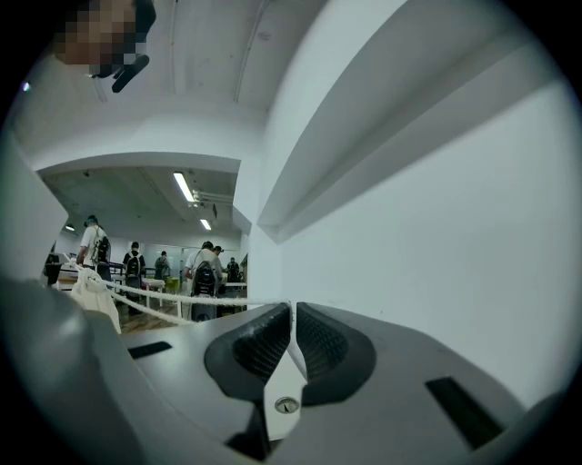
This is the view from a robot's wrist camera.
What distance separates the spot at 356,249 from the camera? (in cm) 35.0 cm, roughly.
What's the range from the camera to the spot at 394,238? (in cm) The camera is 25.0 cm from the spot at 394,238.
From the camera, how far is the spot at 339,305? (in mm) About 379 mm from the camera.
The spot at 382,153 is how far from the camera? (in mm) The depth is 274 mm.
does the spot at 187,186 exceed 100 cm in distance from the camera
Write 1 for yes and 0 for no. 1
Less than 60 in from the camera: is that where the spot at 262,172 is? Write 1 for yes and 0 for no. 1
